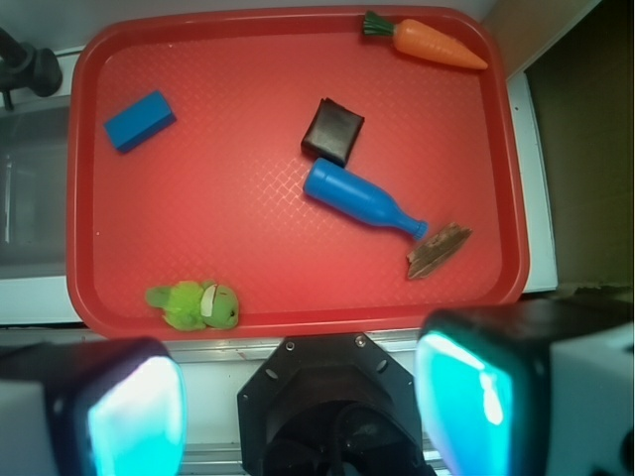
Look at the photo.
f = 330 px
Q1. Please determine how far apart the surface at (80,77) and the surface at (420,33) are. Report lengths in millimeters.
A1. Best guess: 339 millimetres.

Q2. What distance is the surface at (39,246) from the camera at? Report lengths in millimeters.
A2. It's 315 millimetres away.

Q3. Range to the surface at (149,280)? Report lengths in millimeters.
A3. It's 306 millimetres away.

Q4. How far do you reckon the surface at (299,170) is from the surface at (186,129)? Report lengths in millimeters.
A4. ~119 millimetres

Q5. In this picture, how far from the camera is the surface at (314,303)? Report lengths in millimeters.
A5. The surface at (314,303) sits about 308 millimetres away.

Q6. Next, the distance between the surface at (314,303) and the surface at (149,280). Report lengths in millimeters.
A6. Just about 157 millimetres.

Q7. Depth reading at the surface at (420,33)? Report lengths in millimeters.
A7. The camera is 308 millimetres from the surface at (420,33).

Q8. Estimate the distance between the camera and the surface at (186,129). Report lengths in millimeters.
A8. The surface at (186,129) sits about 319 millimetres away.

